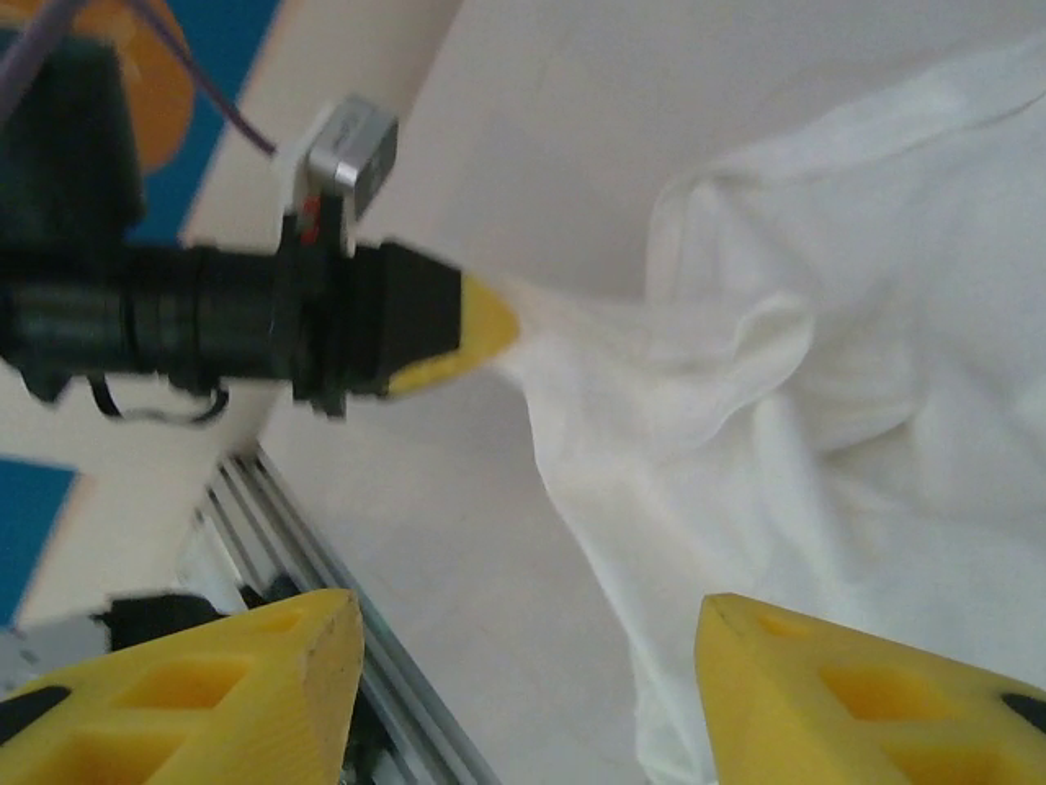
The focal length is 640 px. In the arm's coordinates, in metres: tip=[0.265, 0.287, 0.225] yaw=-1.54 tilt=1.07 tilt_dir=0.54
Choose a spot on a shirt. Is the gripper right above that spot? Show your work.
Shirt: pixel (850, 426)
Spot straight below the gripper: (901, 650)
Gap right in the picture ≈ -0.001 m
Gap up in the picture ≈ 0.088 m
Picture right, in the arm's axes = (cos(yaw), sin(yaw)) = (cos(-1.54), sin(-1.54)) = (0.031, -1.000)
Picture up, in the arm's axes = (-sin(yaw), cos(yaw)) = (1.000, 0.031)
Move = gap right · picture right + gap up · picture up = -0.001 · (0.031, -1.000) + 0.088 · (1.000, 0.031) = (0.088, 0.004) m
Goal = tip + move = (0.265, 0.287) + (0.088, 0.004) = (0.353, 0.291) m
Length of the move = √(0.088² + 0.004²) = 0.088 m
Lined up (within 0.02 m)? 0.088 ≥ 0.02, so no
